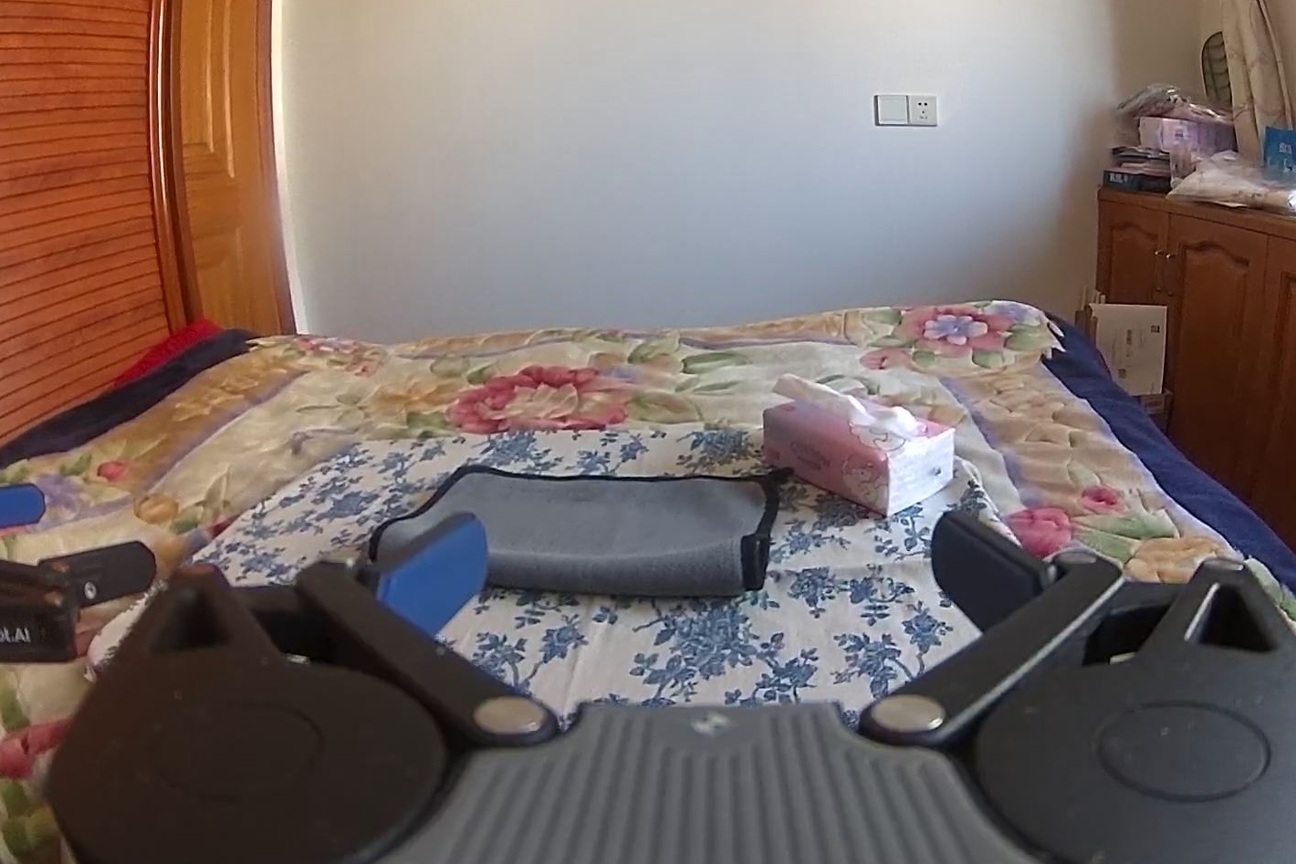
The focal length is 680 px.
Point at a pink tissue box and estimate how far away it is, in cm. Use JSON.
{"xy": [869, 466], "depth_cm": 52.5}
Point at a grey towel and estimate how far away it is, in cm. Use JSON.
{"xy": [610, 536], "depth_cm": 50.4}
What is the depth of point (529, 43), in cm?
171.6
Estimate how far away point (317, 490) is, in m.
0.599
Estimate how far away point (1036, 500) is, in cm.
56.2
